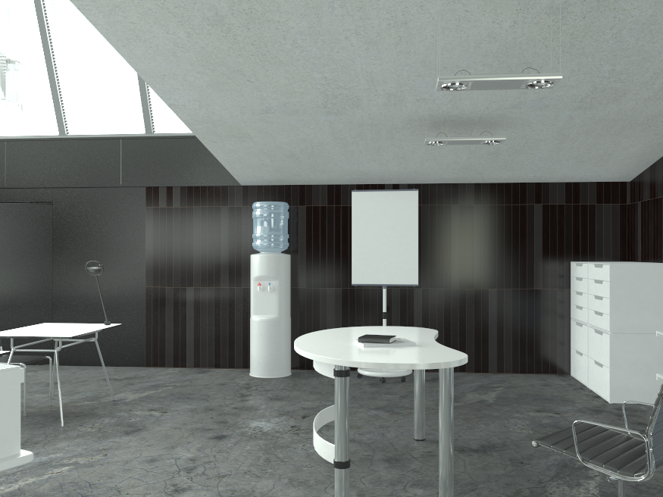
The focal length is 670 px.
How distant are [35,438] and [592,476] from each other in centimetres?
357

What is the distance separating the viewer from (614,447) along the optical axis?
9.92 feet

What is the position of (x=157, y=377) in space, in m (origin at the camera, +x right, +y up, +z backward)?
(-1.75, -1.30, -6.76)

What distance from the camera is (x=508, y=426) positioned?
15.9 feet

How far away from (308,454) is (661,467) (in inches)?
82.9

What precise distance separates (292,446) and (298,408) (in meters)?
1.05

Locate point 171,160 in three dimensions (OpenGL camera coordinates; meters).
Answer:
(-1.74, 0.96, -7.34)

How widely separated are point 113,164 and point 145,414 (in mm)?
3240

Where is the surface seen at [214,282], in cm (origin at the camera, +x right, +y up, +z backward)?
(-126, -37, -727)

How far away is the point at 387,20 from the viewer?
3698mm

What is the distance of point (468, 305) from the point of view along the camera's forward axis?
22.9 feet

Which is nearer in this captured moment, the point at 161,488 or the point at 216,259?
the point at 161,488

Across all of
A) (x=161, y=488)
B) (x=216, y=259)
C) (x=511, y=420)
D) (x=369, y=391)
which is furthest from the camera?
(x=216, y=259)

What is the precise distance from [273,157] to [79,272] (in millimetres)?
2803

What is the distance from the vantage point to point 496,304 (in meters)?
6.96

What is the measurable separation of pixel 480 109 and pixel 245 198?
3.10 m

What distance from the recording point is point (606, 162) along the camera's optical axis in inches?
244

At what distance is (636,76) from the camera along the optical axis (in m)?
4.34

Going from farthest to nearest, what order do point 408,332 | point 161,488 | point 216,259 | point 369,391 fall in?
point 216,259 > point 369,391 > point 408,332 > point 161,488

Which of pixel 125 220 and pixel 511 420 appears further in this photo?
pixel 125 220

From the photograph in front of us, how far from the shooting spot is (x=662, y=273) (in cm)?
552

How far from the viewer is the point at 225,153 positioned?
6122 millimetres

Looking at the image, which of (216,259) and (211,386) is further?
(216,259)
